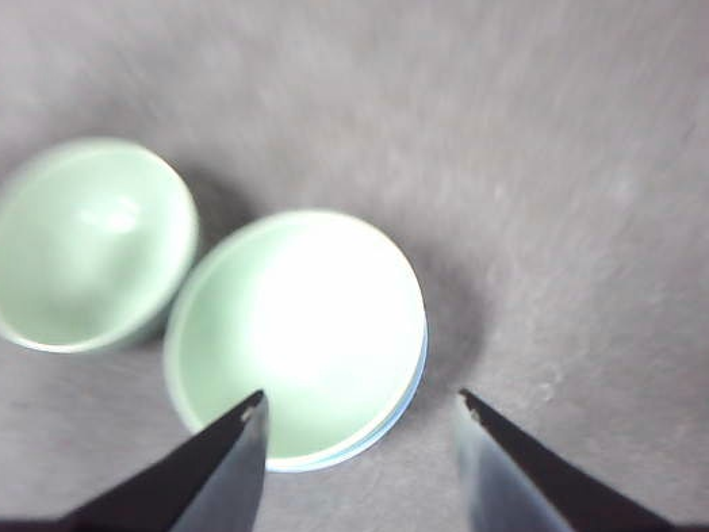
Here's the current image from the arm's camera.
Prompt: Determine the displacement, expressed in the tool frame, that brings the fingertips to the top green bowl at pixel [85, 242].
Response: Left by 7.2 inches, down by 1.9 inches, forward by 10.8 inches

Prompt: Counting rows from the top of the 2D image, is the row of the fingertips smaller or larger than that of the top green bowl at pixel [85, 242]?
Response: Larger

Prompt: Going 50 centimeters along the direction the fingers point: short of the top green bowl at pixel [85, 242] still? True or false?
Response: False

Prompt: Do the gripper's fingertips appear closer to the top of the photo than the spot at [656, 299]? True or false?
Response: False

